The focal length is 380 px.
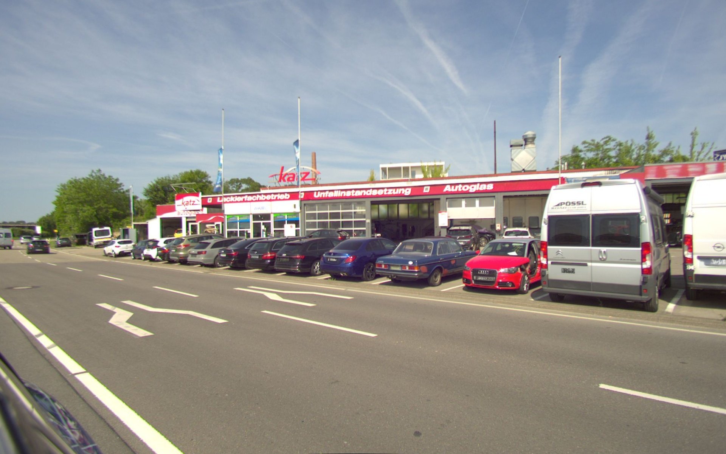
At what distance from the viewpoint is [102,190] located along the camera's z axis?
209 ft

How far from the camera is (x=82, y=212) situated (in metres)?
61.9

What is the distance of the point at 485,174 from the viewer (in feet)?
103

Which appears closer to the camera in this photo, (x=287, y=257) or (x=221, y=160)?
(x=287, y=257)

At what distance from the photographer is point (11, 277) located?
1428 centimetres

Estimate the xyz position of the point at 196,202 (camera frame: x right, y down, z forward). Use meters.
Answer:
(-14.67, -2.06, 34.29)

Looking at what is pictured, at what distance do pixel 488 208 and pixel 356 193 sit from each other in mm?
9692

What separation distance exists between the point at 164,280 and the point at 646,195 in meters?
13.8

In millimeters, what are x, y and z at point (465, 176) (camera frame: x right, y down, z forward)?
(9194, -4063, 31997)

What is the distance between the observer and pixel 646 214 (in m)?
7.16

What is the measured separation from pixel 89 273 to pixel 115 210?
5648 centimetres

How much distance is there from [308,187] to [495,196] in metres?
18.3

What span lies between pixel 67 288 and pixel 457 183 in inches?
883

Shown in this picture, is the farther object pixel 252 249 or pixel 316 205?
pixel 316 205

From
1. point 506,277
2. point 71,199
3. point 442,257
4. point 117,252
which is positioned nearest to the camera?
point 506,277

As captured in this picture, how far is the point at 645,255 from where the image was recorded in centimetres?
716

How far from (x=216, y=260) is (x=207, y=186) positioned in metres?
46.1

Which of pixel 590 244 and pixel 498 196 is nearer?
pixel 590 244

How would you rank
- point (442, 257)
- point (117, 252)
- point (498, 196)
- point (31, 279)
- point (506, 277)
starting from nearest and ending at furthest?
point (506, 277)
point (442, 257)
point (31, 279)
point (498, 196)
point (117, 252)

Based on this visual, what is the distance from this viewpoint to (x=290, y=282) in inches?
497

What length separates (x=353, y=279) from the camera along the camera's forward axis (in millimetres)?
13231

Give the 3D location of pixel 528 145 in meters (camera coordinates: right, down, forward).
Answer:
(16.62, -7.57, 36.69)

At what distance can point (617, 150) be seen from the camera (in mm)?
41307
